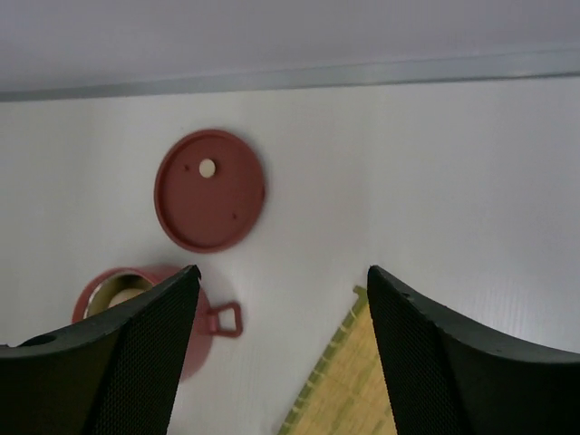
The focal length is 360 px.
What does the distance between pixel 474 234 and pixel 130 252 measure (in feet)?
1.302

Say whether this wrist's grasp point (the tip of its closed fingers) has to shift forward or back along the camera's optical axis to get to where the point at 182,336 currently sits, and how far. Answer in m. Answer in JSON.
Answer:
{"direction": "back", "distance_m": 0.028}

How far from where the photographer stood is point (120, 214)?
0.461m

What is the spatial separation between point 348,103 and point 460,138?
11.6cm

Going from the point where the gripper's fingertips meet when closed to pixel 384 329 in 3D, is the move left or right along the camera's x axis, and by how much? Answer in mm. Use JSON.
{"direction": "right", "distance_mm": 35}

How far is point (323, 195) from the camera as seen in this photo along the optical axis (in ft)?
1.232

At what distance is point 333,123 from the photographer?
1.236ft

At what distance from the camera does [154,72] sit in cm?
43.2

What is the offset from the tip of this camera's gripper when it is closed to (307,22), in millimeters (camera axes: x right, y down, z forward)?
(19, -191, 155)

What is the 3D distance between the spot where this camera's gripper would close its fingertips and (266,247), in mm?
244

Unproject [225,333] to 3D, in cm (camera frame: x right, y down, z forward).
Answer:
(-7.3, 12.6, 39.7)

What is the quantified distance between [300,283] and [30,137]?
0.468 m

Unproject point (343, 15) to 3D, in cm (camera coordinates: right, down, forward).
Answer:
(4.4, -16.8, 28.9)

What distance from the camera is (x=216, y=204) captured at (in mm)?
413

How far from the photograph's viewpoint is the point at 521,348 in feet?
0.225

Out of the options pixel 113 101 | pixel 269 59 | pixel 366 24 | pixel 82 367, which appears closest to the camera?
pixel 82 367

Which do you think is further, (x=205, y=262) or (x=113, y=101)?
(x=113, y=101)

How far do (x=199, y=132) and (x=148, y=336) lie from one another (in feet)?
1.165

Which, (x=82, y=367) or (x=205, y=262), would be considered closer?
(x=82, y=367)

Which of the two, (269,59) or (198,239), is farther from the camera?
(198,239)

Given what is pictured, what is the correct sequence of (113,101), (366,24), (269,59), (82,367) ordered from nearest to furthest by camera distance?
(82,367)
(366,24)
(269,59)
(113,101)

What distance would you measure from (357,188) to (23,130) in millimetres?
514

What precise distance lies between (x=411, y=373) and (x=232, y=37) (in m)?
0.340

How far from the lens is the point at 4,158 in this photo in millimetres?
543

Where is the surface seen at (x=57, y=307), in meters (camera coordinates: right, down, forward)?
(-0.323, 0.121, 0.488)

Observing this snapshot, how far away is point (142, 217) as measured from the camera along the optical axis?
449 mm

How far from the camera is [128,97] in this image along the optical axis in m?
0.469
